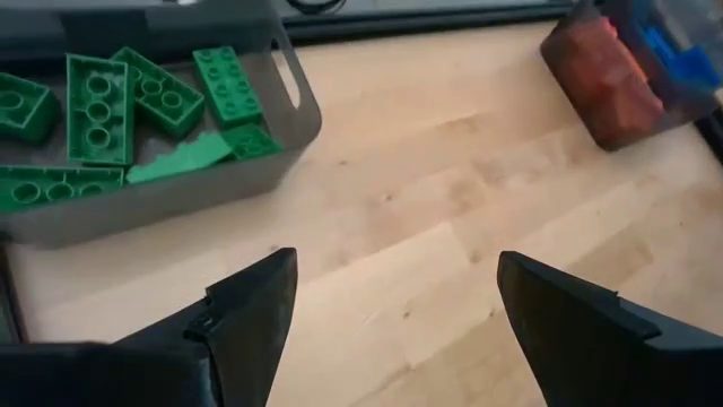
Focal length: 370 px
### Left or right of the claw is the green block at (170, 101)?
Left!

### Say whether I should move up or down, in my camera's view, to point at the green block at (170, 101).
Looks like up.

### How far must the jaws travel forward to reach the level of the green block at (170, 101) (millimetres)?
179 millimetres more.

